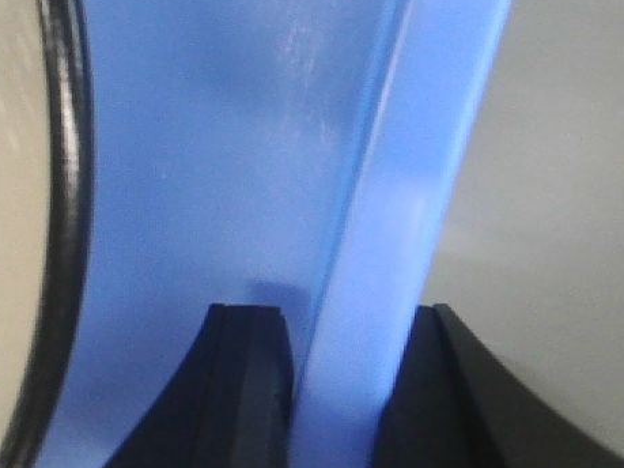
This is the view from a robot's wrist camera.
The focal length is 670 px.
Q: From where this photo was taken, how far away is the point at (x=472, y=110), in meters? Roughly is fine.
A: 0.10
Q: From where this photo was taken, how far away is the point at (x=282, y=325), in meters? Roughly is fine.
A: 0.10
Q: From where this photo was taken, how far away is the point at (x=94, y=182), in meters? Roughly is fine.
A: 0.16
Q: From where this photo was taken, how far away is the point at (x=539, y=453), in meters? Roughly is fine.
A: 0.07
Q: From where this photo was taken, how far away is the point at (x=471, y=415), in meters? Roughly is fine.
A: 0.08
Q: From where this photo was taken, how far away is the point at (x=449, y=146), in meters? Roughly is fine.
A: 0.10
